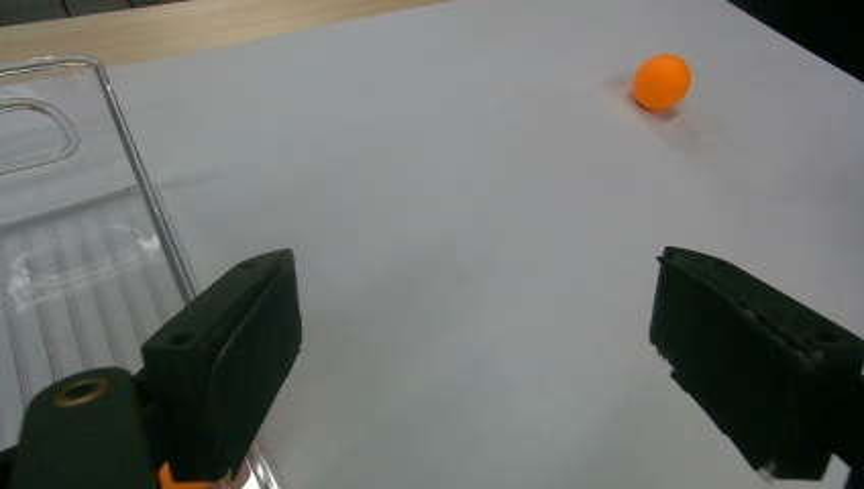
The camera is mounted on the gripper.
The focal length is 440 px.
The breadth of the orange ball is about 4.0 cm.
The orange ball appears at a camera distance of 32.4 cm.
